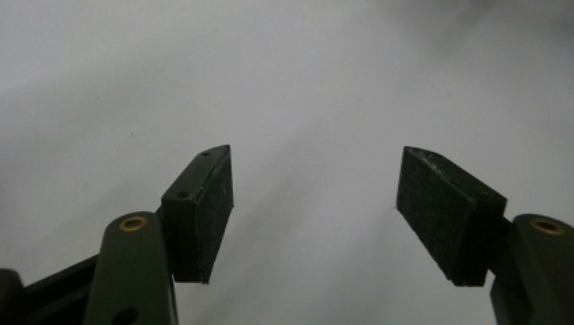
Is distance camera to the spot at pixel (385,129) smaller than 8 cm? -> nope
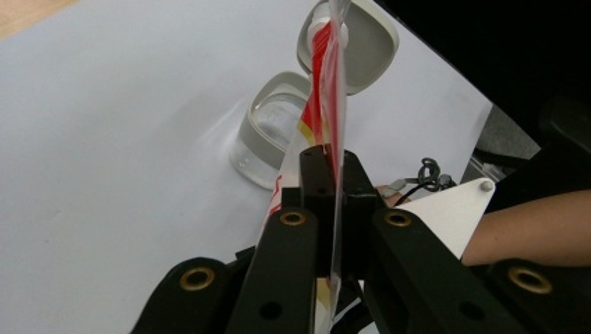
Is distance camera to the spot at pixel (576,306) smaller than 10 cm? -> yep
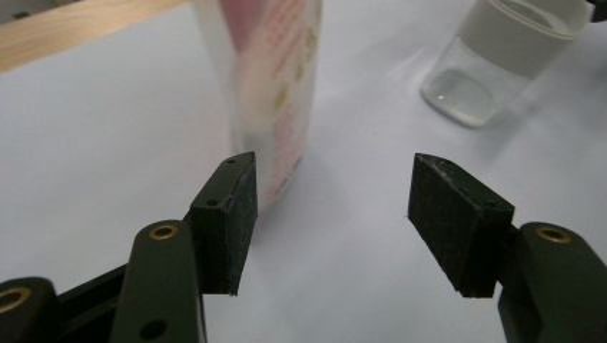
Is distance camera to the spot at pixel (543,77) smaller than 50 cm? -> yep
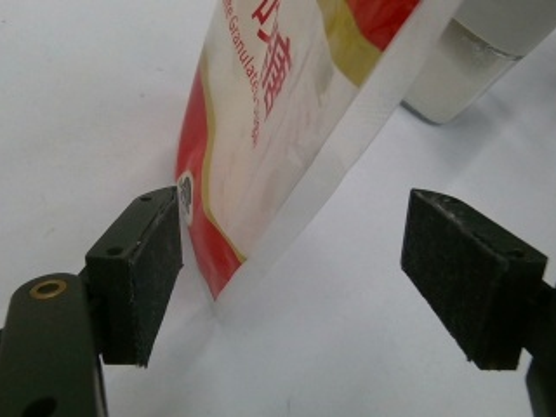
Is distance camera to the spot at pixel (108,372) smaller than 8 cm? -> nope
